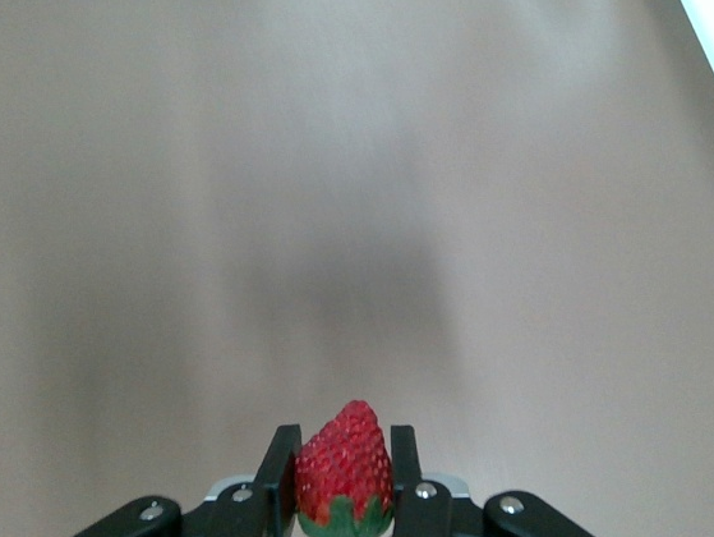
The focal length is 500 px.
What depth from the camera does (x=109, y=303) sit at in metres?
0.311

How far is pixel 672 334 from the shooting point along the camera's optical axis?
0.275 metres

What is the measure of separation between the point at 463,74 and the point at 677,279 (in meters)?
0.184

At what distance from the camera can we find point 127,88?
0.342m

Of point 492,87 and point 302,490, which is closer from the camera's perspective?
point 302,490

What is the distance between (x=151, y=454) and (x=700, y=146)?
1.251 ft

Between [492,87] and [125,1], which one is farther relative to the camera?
[125,1]

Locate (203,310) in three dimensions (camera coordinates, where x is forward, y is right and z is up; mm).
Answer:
(305, -93, -25)

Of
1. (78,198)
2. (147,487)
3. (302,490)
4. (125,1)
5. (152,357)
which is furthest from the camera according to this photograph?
(125,1)

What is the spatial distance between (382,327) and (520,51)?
20.3 centimetres

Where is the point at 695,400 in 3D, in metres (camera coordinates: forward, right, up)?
(0.266, 0.190, -0.074)

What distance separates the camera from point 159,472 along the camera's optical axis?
28.8 centimetres

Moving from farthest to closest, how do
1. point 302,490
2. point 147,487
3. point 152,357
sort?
1. point 152,357
2. point 147,487
3. point 302,490

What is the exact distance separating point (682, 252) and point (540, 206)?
0.087 metres

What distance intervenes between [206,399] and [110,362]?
6.4 centimetres

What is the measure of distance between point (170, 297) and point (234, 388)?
69 millimetres

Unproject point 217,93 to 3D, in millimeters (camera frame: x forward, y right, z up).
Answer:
(335, -93, 116)

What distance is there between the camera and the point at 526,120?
1.019 feet

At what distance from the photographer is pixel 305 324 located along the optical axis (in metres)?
0.298

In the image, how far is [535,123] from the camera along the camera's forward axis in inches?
12.19

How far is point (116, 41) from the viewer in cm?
35.0

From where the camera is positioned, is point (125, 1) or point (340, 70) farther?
point (125, 1)

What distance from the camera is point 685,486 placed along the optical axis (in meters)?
0.260
